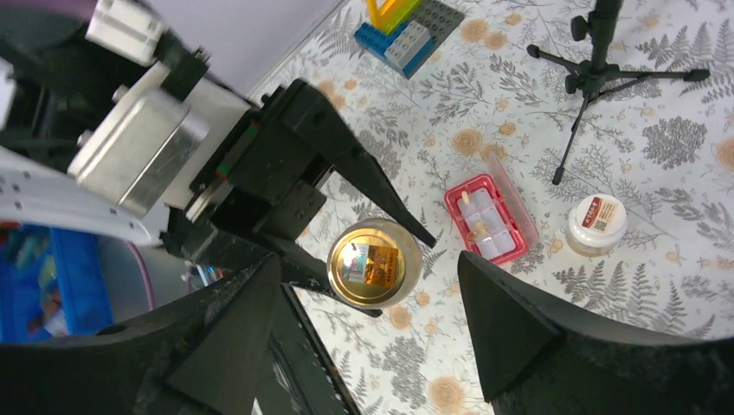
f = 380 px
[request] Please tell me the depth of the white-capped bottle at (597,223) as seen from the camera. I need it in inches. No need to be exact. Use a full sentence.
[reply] The image puts the white-capped bottle at (597,223) at a depth of 13 in.
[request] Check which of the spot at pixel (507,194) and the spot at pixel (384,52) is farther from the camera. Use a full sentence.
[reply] Ranking the spot at pixel (507,194) and the spot at pixel (384,52) by depth, the farther comes out as the spot at pixel (384,52).
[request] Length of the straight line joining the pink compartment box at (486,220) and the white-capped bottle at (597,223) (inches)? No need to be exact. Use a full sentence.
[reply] Measured point to point, the pink compartment box at (486,220) and the white-capped bottle at (597,223) are 6 in apart.
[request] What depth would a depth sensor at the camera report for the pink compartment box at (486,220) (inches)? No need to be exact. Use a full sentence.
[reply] The range from the camera to the pink compartment box at (486,220) is 19 in.
